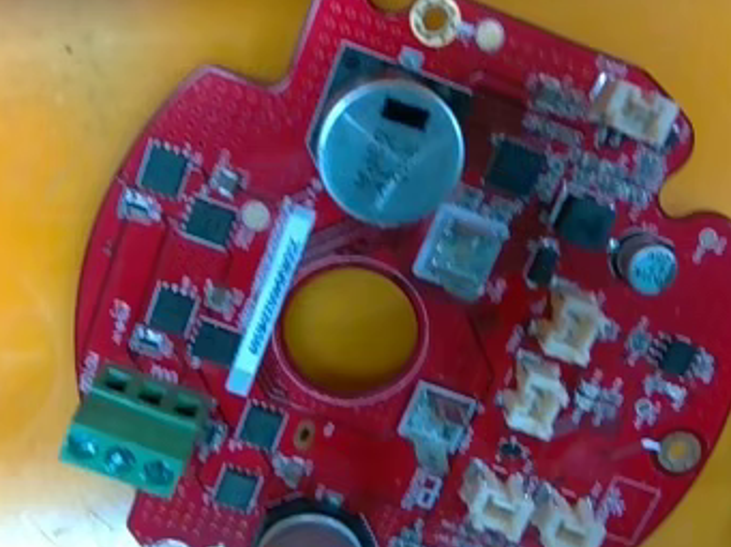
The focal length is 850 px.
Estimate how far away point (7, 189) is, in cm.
11.0
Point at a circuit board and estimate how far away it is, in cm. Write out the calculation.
Pixel: (564, 363)
Endpoints: (107, 191), (711, 448)
Size in pixels = sqrt((711 - 107)^2 + (448 - 191)^2) = 656 px
Physical size: about 9.2 cm
Distance = focal length * physical size / size in pixels = 850 * 9.2 / 656 = 11.9 cm
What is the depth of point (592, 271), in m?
0.11
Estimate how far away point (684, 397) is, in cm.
11.8
